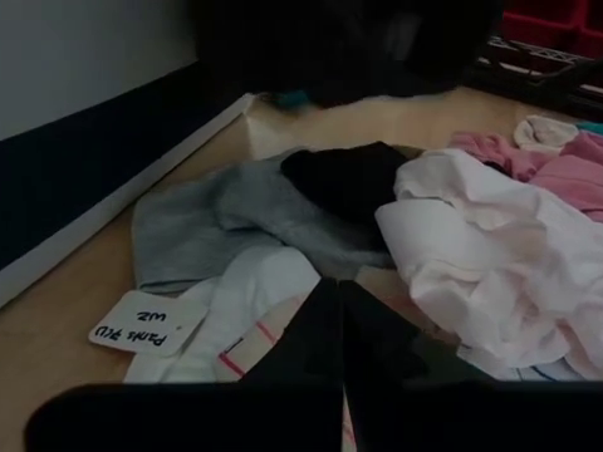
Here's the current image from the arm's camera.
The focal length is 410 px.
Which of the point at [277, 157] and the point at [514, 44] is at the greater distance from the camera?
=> The point at [514, 44].
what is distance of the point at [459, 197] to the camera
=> Around 9.7 in.
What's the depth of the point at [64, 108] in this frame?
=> Around 6.8 in.
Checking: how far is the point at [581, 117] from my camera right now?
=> Around 20.8 in.
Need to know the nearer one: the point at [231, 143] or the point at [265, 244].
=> The point at [265, 244].
